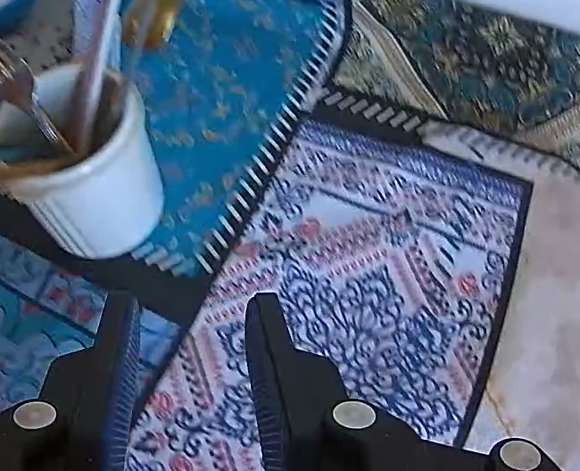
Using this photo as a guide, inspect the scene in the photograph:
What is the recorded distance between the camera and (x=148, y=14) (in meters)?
0.244

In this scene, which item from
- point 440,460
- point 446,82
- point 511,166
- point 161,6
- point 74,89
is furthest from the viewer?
point 446,82

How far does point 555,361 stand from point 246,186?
22.9 cm

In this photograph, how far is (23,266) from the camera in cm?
33.4

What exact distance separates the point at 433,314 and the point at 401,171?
0.327ft

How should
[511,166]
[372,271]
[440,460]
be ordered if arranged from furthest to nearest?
[511,166] > [372,271] > [440,460]

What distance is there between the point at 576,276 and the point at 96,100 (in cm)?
31.9

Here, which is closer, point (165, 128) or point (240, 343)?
point (240, 343)

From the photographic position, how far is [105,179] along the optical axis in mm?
273

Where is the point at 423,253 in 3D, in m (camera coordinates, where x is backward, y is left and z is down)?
(-0.337, -0.084, 0.012)

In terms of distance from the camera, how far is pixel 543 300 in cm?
31.9

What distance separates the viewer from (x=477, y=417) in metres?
0.286

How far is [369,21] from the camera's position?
1.304 ft

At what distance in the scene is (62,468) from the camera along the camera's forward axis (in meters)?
0.072

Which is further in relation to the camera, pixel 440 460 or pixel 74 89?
pixel 74 89

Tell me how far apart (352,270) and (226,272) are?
0.076 meters

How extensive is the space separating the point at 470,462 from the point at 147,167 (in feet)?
0.892

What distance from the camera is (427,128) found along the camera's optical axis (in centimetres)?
38.3

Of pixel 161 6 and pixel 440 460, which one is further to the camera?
pixel 161 6

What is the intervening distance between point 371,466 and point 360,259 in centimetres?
26.4

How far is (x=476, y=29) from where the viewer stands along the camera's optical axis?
36.6 centimetres

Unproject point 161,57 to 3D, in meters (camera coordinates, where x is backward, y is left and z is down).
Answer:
(-0.422, 0.103, -0.144)

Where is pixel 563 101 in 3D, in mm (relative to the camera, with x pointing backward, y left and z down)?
(-374, -212, -93)
